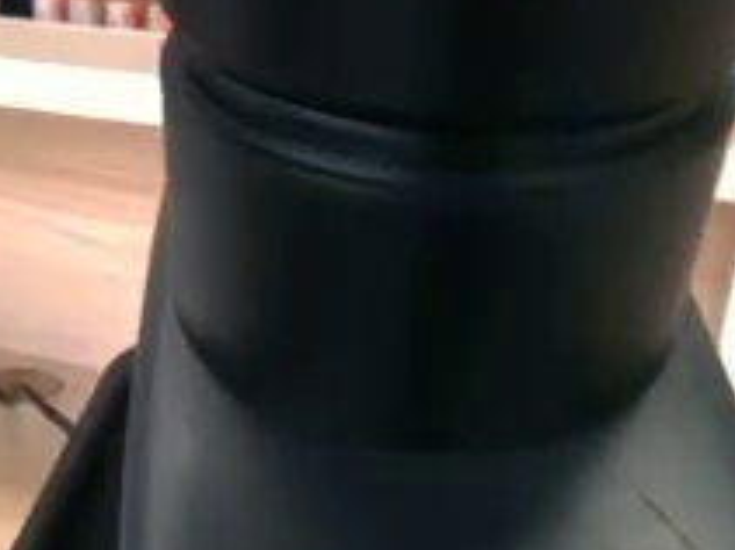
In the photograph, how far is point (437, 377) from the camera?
0.069m

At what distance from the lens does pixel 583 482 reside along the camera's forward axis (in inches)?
2.76

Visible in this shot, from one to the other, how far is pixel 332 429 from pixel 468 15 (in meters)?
0.027

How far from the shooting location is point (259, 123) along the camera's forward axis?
6.4cm

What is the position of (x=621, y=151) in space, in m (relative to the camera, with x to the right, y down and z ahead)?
(0.014, -0.007, 0.064)

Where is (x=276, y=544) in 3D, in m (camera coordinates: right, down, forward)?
(-0.005, 0.016, 0.064)

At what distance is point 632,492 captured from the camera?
70 millimetres

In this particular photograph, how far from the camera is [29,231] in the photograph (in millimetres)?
590

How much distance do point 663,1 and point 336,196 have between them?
0.064 feet

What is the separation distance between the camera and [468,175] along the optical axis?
0.062m

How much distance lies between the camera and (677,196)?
0.069m

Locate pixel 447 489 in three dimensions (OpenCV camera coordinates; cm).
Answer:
(0.5, 1.3, 6.9)

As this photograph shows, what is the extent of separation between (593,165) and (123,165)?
51.4cm

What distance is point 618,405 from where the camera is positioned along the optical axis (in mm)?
75

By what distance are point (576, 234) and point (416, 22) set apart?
1.6 cm

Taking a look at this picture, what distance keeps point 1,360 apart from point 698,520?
1.910 ft

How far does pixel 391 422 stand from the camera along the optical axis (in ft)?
0.231
